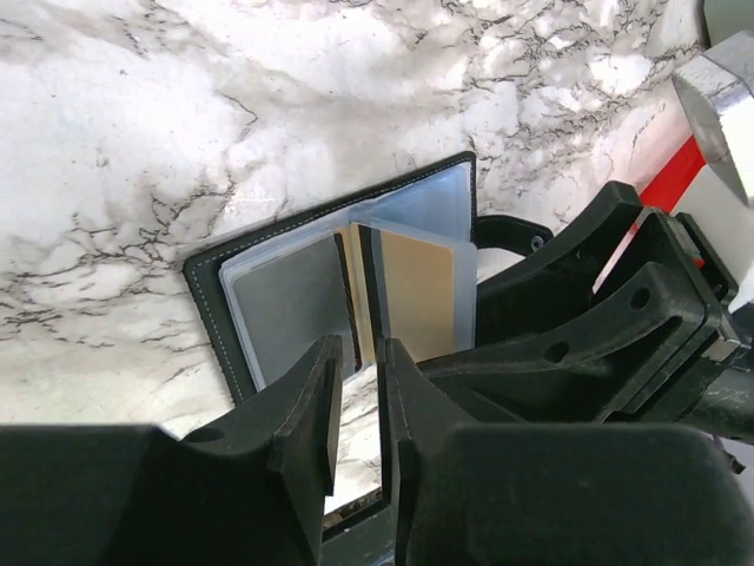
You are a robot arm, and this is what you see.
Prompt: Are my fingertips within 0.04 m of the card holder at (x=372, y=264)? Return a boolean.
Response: False

